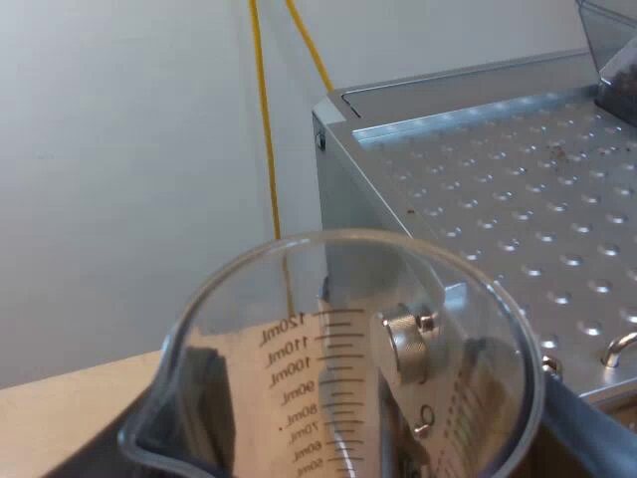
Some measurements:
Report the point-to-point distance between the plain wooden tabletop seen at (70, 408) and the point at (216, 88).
588 mm

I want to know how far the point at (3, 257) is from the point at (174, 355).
1118 mm

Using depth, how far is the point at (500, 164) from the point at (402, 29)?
804 mm

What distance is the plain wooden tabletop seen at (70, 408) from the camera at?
625 mm

